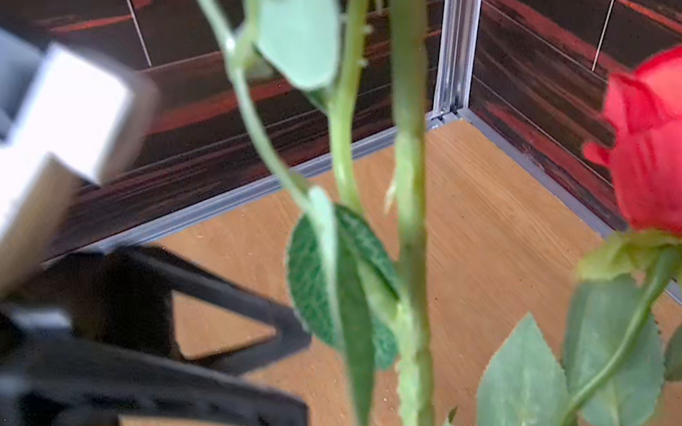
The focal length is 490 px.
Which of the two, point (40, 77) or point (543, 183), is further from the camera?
Point (543, 183).
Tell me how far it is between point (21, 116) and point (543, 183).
61.3 centimetres.
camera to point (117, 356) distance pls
15.0 centimetres.
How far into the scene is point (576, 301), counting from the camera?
15.0 centimetres.
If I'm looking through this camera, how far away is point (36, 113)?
15.3 centimetres.
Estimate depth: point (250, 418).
15.3 centimetres.
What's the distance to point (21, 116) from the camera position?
15.4 centimetres.
